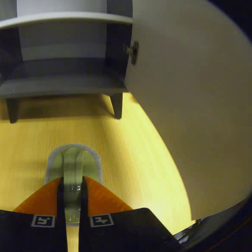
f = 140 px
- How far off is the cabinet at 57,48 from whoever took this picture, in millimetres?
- Estimated at 451 millimetres.
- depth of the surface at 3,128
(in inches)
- The depth is 12.0 inches.
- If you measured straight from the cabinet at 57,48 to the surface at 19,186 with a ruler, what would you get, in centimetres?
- Best guess: 59.0 centimetres.
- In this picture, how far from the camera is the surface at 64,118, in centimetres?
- Roughly 39.1 centimetres from the viewpoint.
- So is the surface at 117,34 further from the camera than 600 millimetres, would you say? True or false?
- False.
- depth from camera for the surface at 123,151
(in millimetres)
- Depth: 361 millimetres.
